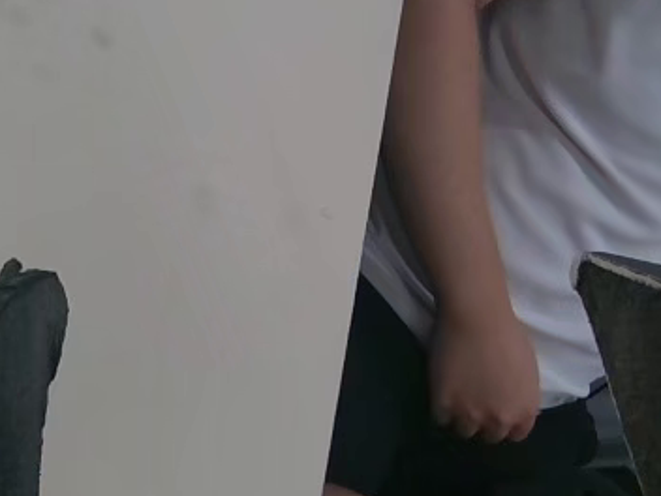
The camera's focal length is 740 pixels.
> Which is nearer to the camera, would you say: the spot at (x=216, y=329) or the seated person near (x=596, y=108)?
the spot at (x=216, y=329)
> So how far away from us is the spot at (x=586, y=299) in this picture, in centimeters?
~10.7 centimeters
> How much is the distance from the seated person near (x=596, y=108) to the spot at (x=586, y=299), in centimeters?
~51.6 centimeters
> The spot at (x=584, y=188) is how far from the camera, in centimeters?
~61.1 centimeters
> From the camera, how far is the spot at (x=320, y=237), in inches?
~10.7 inches
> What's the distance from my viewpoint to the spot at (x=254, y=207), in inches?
~9.8 inches
